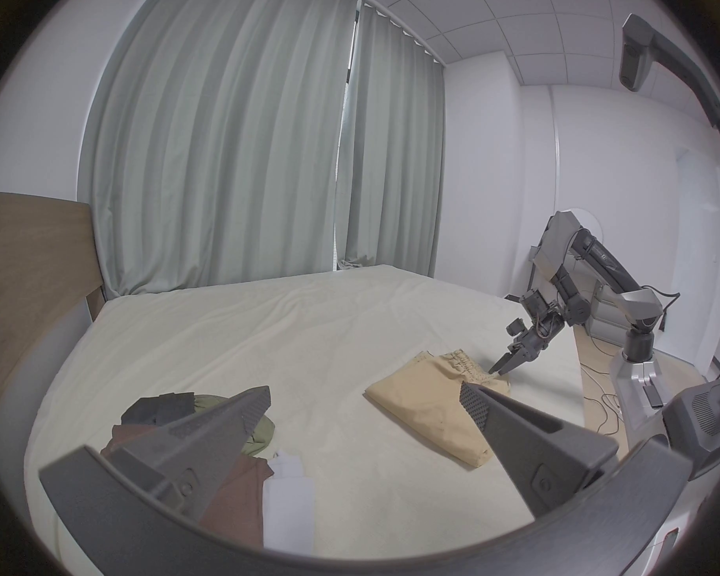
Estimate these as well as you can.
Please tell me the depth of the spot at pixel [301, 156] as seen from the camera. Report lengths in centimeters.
108.9 centimeters
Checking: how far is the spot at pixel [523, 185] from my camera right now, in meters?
1.849 meters
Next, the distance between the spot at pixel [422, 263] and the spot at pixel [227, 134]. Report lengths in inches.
80.2 inches
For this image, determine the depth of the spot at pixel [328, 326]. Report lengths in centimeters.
66.3 centimeters
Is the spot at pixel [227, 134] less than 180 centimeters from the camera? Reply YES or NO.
YES
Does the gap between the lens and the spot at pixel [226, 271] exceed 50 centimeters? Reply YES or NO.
YES
